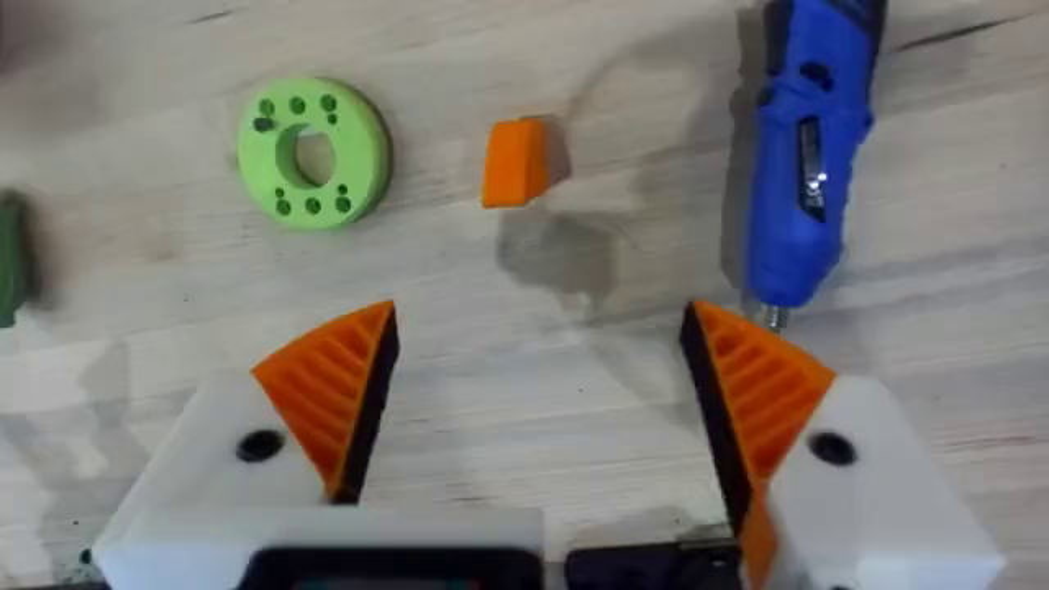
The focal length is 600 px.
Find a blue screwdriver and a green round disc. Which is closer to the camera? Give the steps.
Blue screwdriver: pixel (821, 31), depth ≈ 27.8 cm
Green round disc: pixel (307, 104), depth ≈ 34.1 cm
Comparison: 27.8 < 34.1
Closer: blue screwdriver
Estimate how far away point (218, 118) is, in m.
0.374
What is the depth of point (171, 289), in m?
0.408
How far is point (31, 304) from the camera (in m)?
0.429
